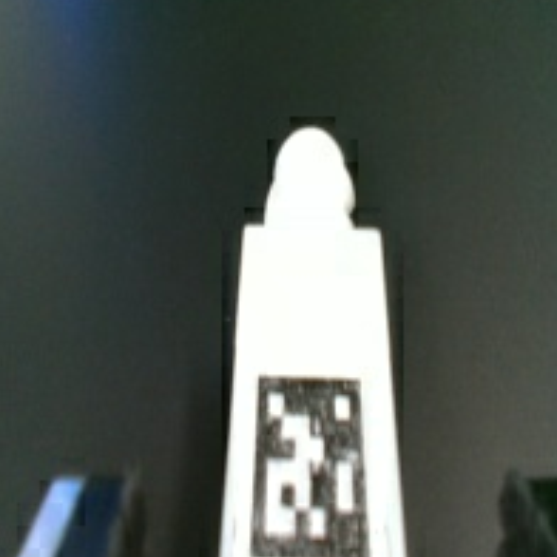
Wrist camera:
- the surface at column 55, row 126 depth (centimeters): 16
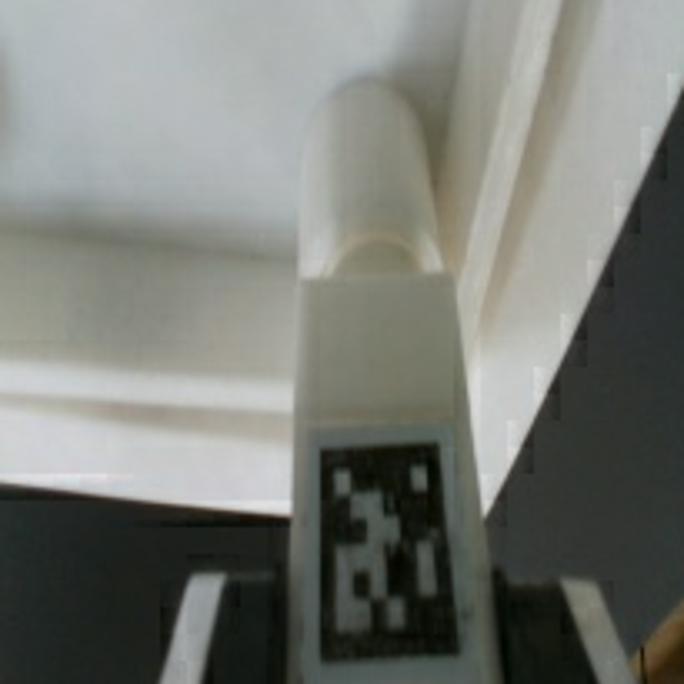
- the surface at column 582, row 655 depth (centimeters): 7
